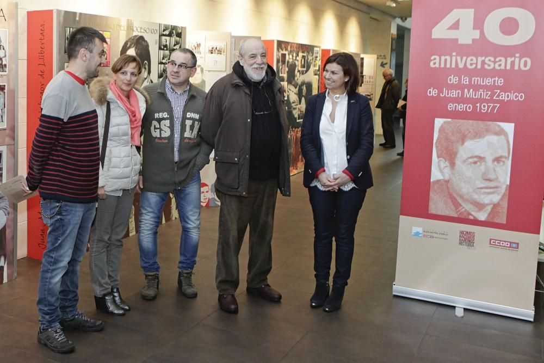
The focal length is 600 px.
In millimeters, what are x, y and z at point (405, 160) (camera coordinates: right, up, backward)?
(862, 134, -3863)

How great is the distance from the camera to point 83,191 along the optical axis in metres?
2.96

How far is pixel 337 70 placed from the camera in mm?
3547

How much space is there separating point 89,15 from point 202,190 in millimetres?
2436

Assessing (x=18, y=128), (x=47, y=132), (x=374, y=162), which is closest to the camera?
(x=47, y=132)

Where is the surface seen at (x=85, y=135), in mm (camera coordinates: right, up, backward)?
(-915, 224, -2922)

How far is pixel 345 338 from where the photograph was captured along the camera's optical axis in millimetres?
3316

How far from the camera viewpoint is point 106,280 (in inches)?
139

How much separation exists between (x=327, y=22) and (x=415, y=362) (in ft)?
34.0

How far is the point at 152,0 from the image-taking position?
6281 millimetres

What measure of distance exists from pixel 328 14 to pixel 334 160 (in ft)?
31.6

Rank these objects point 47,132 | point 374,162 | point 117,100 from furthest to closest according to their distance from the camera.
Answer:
point 374,162
point 117,100
point 47,132

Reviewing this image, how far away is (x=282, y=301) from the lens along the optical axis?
3840 millimetres

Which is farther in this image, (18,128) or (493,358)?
(18,128)

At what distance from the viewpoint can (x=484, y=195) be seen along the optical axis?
12.0 ft

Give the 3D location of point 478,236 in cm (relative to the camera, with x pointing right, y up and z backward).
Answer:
(129, -34, -371)

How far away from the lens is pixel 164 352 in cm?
308

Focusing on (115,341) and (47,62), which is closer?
(115,341)

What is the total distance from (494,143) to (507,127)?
0.12 m

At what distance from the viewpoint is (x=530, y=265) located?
142 inches

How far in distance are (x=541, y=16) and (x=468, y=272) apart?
1.59 m

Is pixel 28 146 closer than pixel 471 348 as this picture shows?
No

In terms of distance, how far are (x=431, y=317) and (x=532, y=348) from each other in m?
0.61
